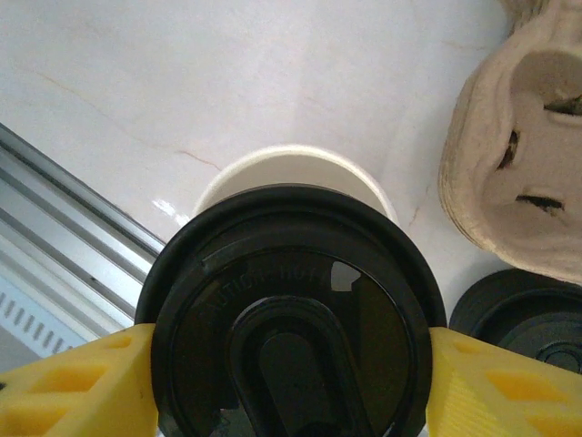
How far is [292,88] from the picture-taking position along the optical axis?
0.24 m

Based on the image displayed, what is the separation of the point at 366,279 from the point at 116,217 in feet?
0.81

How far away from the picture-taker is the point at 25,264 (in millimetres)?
293

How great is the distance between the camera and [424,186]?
0.756ft

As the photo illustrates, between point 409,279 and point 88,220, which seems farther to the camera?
point 88,220

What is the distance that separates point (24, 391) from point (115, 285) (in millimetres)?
237

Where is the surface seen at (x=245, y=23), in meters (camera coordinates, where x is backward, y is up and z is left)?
(-0.244, 0.134, 0.030)

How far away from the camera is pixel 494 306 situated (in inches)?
7.69

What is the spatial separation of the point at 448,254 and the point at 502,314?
0.164 ft

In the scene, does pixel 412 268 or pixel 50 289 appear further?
pixel 50 289

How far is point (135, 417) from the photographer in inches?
2.98

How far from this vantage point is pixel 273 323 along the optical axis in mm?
80

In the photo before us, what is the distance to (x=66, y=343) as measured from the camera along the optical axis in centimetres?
29.4

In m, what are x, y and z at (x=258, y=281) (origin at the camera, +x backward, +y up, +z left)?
(-0.083, -0.015, 0.007)

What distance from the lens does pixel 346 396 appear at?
0.260ft

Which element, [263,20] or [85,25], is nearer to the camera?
[263,20]

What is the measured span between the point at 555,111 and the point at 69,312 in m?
0.36

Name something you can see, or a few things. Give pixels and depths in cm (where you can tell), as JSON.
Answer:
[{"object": "black lid", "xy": [291, 291], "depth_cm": 8.3}, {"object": "cardboard carrier", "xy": [514, 155], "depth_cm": 17.9}, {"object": "open paper cup", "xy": [291, 161]}]
